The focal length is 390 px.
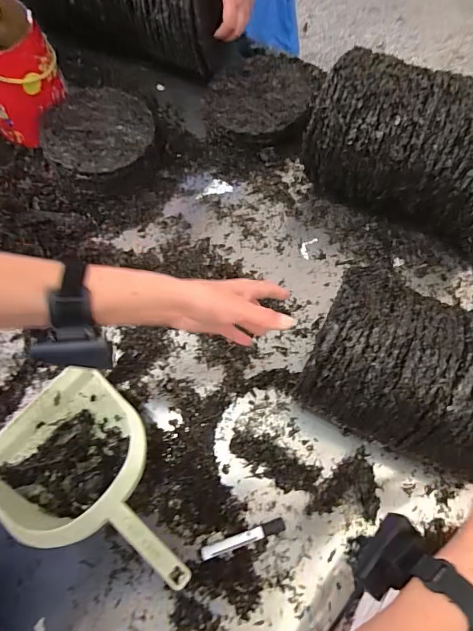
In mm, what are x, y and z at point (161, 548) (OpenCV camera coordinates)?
(-92, 287, 466)

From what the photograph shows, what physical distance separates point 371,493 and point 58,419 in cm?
49.6

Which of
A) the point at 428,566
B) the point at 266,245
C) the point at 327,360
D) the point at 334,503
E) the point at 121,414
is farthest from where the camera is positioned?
the point at 266,245

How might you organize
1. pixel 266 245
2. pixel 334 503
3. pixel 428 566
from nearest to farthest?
1. pixel 428 566
2. pixel 334 503
3. pixel 266 245

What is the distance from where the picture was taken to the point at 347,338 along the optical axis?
457 millimetres

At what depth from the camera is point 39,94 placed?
0.797 m

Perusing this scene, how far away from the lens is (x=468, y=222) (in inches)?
25.19

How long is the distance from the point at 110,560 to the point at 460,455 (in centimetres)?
49.4

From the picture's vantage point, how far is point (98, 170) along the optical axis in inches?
29.22

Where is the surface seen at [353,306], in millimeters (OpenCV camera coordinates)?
(141, -9, 470)

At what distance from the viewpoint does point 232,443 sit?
1.994 feet

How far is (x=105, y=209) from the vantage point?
2.621 ft

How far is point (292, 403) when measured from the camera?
24.76 inches

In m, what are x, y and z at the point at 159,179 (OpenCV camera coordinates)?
(-0.153, -0.267, 0.821)

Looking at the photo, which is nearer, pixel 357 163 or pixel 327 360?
pixel 327 360

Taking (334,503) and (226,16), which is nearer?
(334,503)

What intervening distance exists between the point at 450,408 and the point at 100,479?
481 mm

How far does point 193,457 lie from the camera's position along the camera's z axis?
23.57 inches

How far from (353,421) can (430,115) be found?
465mm

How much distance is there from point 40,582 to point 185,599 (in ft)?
0.672

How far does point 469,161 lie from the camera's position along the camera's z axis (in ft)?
1.916

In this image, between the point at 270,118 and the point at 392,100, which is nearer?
the point at 392,100

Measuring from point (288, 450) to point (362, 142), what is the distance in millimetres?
497
